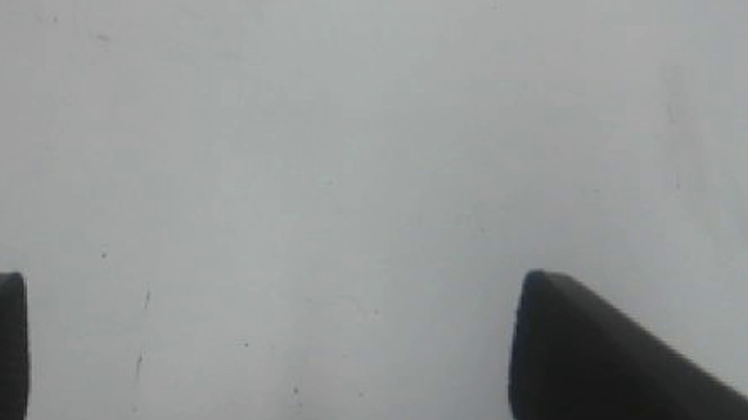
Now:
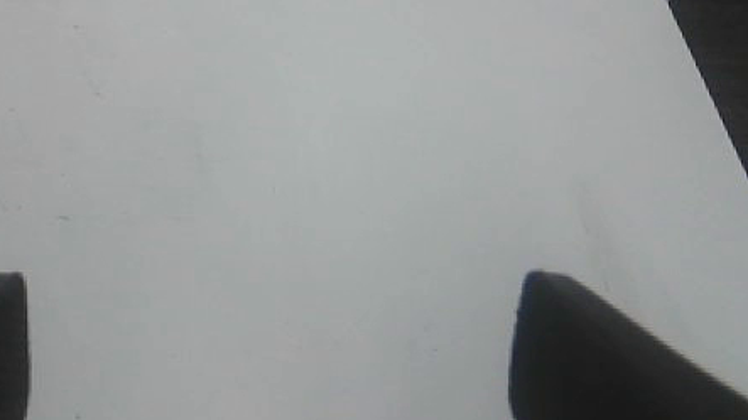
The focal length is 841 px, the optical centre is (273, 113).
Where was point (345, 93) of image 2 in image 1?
out of view
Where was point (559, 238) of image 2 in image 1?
[639, 127]
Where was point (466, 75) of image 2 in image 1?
out of view
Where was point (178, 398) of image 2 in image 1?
[207, 249]
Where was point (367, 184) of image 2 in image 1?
[437, 40]
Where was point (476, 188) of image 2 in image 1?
[558, 58]
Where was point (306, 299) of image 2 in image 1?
[353, 161]
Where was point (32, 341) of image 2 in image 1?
[61, 169]
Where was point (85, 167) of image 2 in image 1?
out of view
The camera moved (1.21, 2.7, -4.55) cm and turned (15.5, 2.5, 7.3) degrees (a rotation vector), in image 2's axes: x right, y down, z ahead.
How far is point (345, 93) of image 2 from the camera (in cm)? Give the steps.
Match in image 1: out of view, so can't triangulate
Depth by eye ≈ 47.6 cm
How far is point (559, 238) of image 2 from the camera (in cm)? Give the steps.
Match in image 1: (639, 127)
Lens distortion: small
Without the rotation = (639, 127) rotated by (-15.5, -2.5, -7.3) degrees = (621, 312)
Disparity in y = 312 - 238 = 74 px
Pixels from centre = 312 - 113 = 199 px
Depth = (focal length × move down - pixels from centre × move ahead) / disparity = (841 × 2.7 - 199 × (-4.55)) / 74 = (2270.7 - (-905.45)) / 74 = 3176.15 / 74 = 42.9 cm
